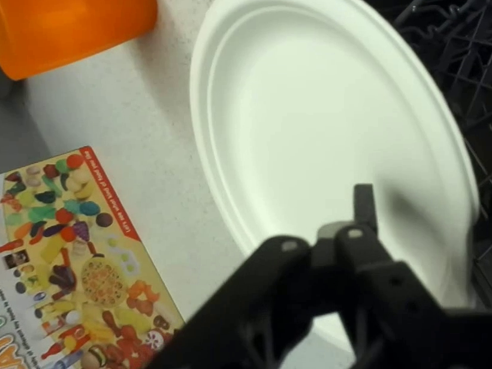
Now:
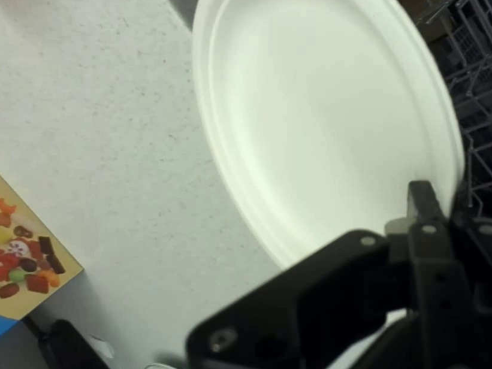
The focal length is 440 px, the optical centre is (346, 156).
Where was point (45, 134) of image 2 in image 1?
[188, 232]
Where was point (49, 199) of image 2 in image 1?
[186, 293]
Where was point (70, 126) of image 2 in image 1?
[209, 229]
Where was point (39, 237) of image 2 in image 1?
[174, 329]
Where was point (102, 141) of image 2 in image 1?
[235, 250]
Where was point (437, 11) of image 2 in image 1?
out of view
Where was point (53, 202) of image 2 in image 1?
[190, 297]
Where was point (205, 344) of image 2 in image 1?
on the gripper
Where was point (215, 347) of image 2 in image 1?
on the gripper
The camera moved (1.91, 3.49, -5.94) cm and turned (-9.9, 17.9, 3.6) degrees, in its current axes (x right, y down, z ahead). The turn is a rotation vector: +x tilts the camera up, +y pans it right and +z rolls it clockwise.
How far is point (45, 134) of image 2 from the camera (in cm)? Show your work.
Same point in image 1: (188, 232)
Lens distortion: small
Without the rotation = (188, 232) rotated by (9.9, -17.9, -3.6) degrees = (15, 178)
Disparity in y = 178 − 134 = 44 px
Pixels from centre = 178 − 156 = 22 px
Depth = (focal length × move down − pixels from centre × move ahead) ÷ disparity = (440 × 3.49 − 22 × (-5.94)) ÷ 44 = (1535.6 − (-130.68)) ÷ 44 = 1666.28 ÷ 44 = 37.9 cm
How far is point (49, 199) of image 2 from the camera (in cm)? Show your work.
Same point in image 1: (186, 293)
Lens distortion: small
Without the rotation = (186, 293) rotated by (9.9, -17.9, -3.6) degrees = (24, 245)
Disparity in y = 245 − 199 = 46 px
Pixels from centre = 245 − 156 = 89 px
Depth = (focal length × move down − pixels from centre × move ahead) ÷ disparity = (440 × 3.49 − 89 × (-5.94)) ÷ 46 = (1535.6 − (-528.66)) ÷ 46 = 2064.26 ÷ 46 = 44.9 cm
